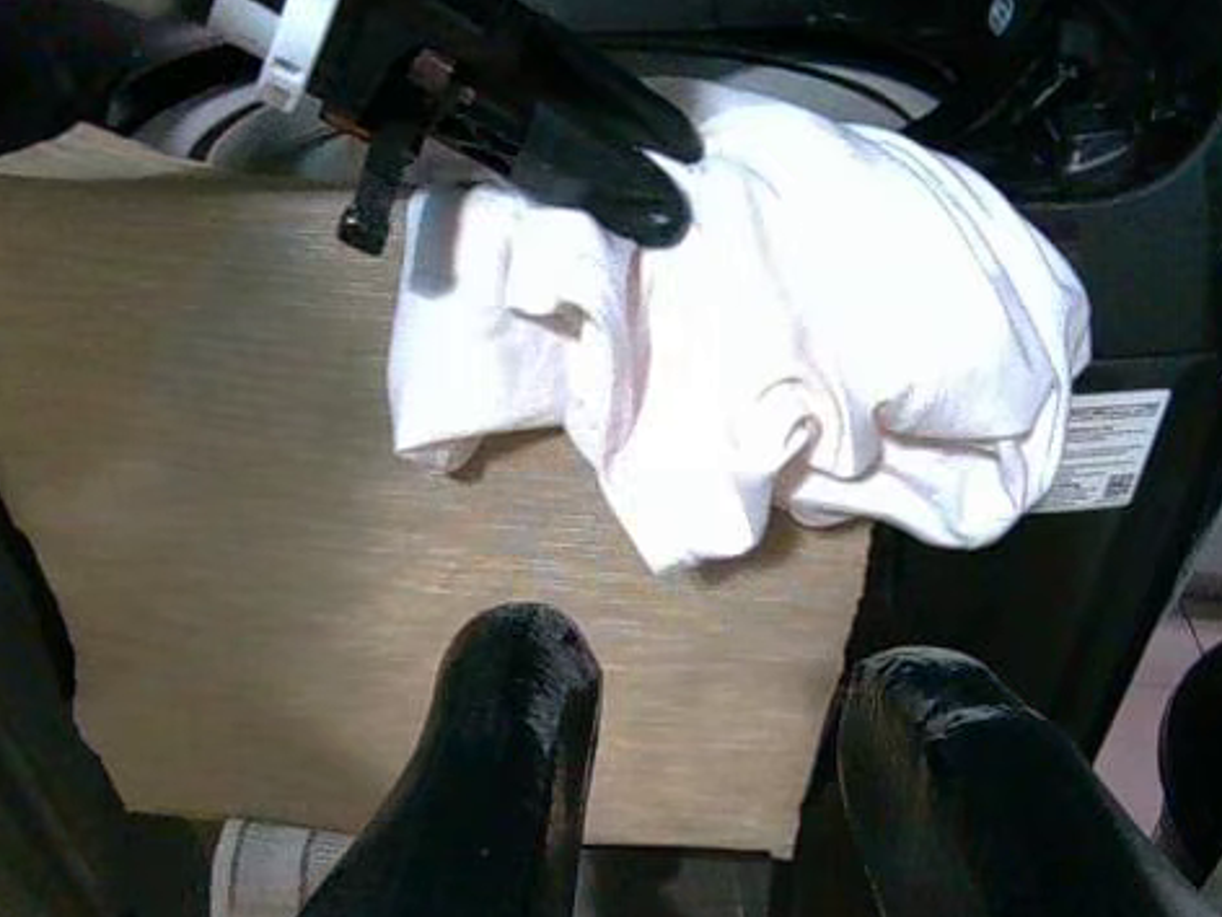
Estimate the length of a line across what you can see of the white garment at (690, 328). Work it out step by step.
Actual span: about 19.6 cm
Opposite edges: (406, 252), (1064, 429)
Apparent span = sqrt((1064 - 406)^2 + (429 - 252)^2) = 681 px
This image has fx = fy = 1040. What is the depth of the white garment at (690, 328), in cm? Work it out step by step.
Depth = focal length * actual span / apparent span = 1040 * 19.6 / 681 = 29.9 cm
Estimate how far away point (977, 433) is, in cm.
28.7
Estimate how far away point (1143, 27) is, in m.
0.352
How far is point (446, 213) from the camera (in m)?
0.297
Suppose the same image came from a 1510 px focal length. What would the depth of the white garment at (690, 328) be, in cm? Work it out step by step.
Depth = focal length * actual span / apparent span = 1510 * 19.6 / 681 = 43.5 cm
